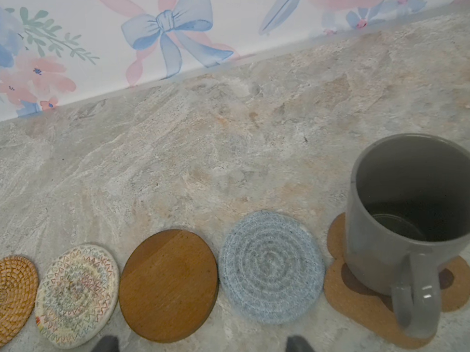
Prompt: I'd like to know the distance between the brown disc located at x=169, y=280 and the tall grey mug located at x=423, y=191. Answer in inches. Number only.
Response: 9.6

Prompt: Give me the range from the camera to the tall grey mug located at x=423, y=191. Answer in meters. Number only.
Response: 0.260

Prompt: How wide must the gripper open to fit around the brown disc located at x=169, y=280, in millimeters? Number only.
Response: 108

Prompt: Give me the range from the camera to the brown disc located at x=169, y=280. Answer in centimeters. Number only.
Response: 33.9

